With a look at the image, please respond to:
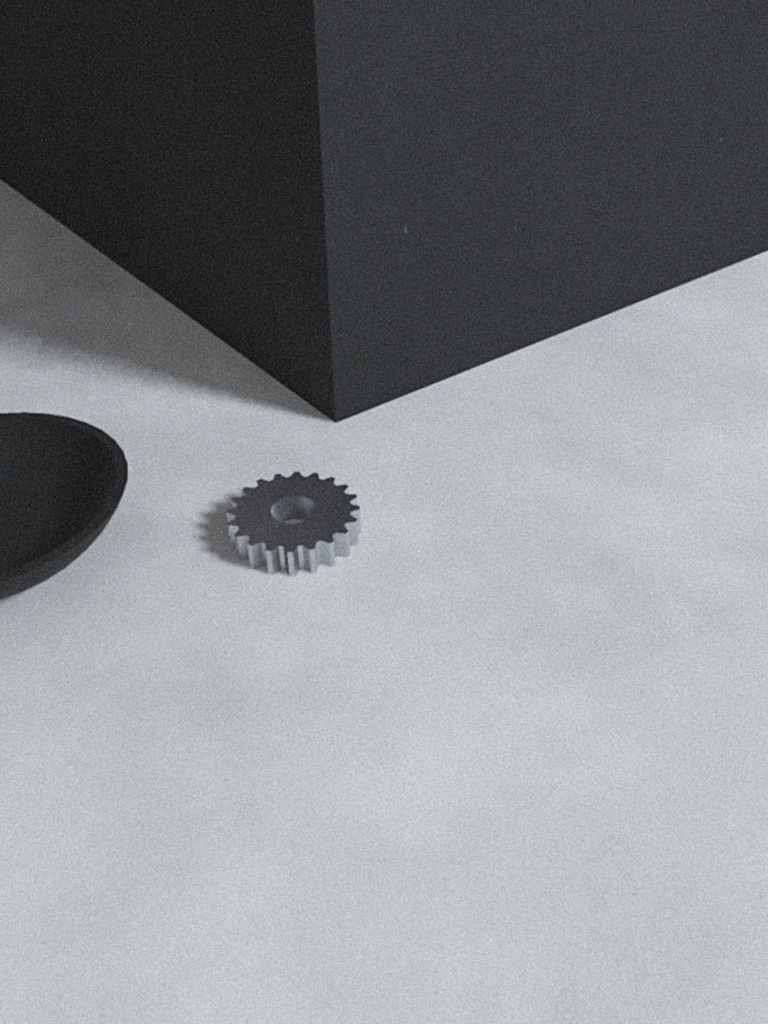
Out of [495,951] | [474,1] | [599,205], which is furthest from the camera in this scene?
[599,205]

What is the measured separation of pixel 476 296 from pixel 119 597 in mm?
154

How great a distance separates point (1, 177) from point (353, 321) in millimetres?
326

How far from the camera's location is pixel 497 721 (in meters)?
0.189

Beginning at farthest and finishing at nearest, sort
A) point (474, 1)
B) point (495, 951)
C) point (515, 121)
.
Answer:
point (515, 121)
point (474, 1)
point (495, 951)

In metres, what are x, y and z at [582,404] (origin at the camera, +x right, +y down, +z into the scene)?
(0.066, -0.036, 0.293)

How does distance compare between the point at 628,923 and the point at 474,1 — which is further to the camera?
the point at 474,1

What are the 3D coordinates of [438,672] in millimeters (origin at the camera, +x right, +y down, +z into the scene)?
(12, 36, 200)

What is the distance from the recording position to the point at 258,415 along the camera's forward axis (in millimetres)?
289

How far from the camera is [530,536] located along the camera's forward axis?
0.781 feet

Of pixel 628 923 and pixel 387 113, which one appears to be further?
pixel 387 113

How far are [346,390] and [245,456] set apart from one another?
39mm

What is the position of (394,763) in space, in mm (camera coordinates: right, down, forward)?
(2, 51, 180)

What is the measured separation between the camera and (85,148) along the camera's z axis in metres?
0.371

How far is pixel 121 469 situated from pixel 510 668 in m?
0.112

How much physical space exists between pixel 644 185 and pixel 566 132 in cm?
5.2

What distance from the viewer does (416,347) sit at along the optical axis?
291 millimetres

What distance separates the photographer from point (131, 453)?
27.2cm

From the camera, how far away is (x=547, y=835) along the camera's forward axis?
6.58 inches

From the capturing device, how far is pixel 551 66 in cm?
26.8

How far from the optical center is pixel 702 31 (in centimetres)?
30.1

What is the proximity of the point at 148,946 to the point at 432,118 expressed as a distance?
0.713 feet

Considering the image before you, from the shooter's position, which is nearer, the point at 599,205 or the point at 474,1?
the point at 474,1
